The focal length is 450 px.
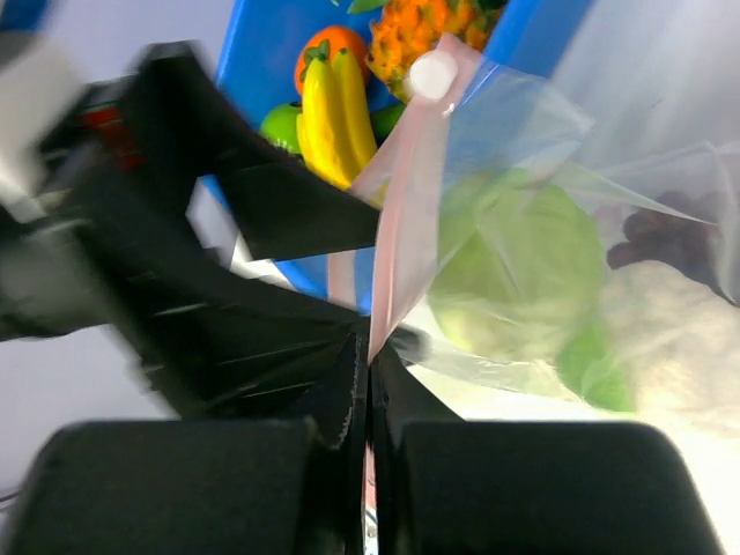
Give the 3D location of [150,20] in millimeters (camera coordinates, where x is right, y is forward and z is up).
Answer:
(-259, 518, 303)

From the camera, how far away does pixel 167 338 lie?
13.2 cm

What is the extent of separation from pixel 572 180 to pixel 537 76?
0.268 feet

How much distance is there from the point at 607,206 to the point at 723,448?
0.598ft

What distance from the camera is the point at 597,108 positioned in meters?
0.35

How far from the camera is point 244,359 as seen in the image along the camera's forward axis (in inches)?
5.80

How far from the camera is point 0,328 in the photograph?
149 mm

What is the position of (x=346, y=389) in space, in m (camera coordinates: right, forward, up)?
(-0.006, 0.096, -0.022)

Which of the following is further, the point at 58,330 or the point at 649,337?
the point at 649,337

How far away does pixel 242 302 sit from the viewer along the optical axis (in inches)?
5.11

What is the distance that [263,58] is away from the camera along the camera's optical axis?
46.7 centimetres

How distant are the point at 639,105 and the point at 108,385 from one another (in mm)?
770

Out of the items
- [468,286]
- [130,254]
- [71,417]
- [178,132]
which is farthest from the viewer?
[71,417]

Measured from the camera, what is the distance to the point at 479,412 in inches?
15.96

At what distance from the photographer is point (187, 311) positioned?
12.9cm

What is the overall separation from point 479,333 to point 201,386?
166 millimetres

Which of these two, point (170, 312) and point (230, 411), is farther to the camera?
point (230, 411)
